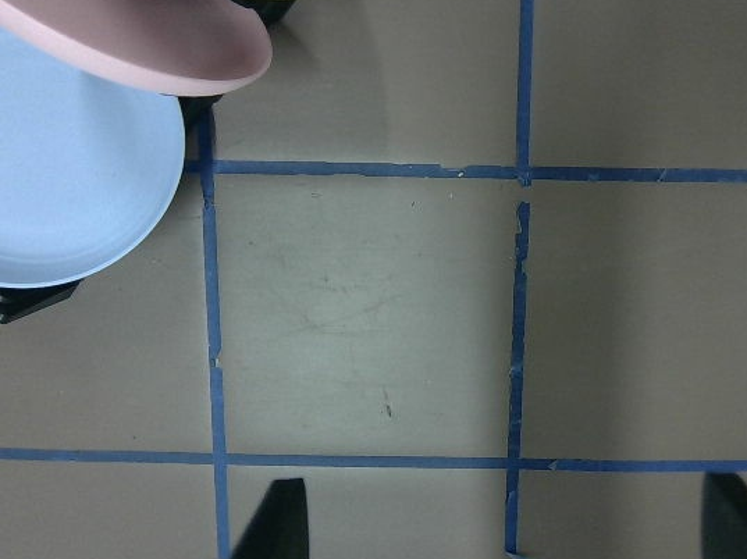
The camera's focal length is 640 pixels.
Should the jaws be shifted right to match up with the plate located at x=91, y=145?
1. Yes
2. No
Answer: 2
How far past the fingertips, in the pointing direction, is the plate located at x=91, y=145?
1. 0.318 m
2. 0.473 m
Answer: 1
